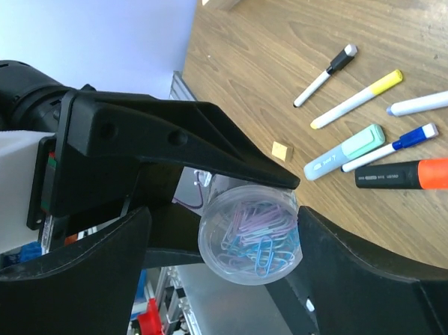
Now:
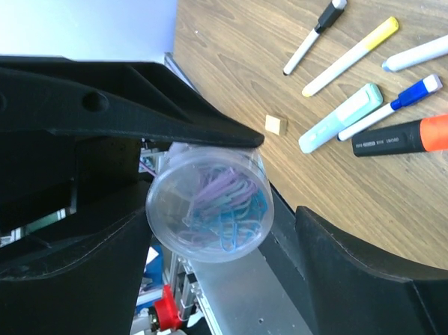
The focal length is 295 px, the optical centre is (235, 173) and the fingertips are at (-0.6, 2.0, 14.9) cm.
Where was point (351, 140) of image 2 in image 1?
[354, 172]
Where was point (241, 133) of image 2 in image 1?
[284, 175]
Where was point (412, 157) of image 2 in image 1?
[409, 192]
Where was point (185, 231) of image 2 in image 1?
[224, 254]
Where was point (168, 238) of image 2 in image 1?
[211, 259]
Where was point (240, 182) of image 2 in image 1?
[283, 217]
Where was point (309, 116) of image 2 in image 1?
[314, 146]
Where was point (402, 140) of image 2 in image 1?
[401, 177]
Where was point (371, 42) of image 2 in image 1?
[378, 88]
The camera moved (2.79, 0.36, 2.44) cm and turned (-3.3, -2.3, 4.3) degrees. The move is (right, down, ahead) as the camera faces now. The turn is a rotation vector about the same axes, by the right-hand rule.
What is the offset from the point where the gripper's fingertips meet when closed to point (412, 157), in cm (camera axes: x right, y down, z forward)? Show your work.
In image 1: (409, 192)
Lens distortion: small
Corrected for the turn = (409, 192) rotated by (3.3, 2.3, -4.3) degrees = (426, 161)
Parallax in x = 426 − 412 = 14 px
Pixels from centre = 426 − 235 = 191 px
Depth = (focal length × move right − pixels from centre × move ahead) / parallax = (295 × 2.79 − 191 × 2.44) / 14 = (823.05 − 466.04) / 14 = 357.01 / 14 = 25.5 cm
Right of the camera ≈ 15.5 cm
Down from the camera ≈ -1.4 cm
Offset = (right, down, depth) − fingertips = (15.5, -1.4, 25.5) − (-0.6, 2.0, 14.9) = (16.1, -3.4, 10.6) cm
Between the fingers? no
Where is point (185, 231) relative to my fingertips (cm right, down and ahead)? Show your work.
In image 1: (224, 254)
Lens distortion: small
Corrected for the turn = (224, 254) rotated by (3.3, 2.3, -4.3) degrees = (241, 236)
Parallax in x = 241 − 185 = 56 px
Pixels from centre = 241 − 235 = 6 px
Depth = (focal length × move right − pixels from centre × move ahead) / parallax = (295 × 2.79 − 6 × 2.44) / 56 = (823.05 − 14.64) / 56 = 808.41 / 56 = 14.4 cm
Right of the camera = (x − centre x) × depth / focal length = (185 − 235) × 14.4 / 295 = -2.4 cm
Down from the camera = (y − centre y) × depth / focal length = (231 − 173) × 14.4 / 295 = 2.8 cm
Offset = (right, down, depth) − fingertips = (-2.4, 2.8, 14.4) − (-0.6, 2.0, 14.9) = (-1.8, 0.8, -0.5) cm
Between the fingers? yes
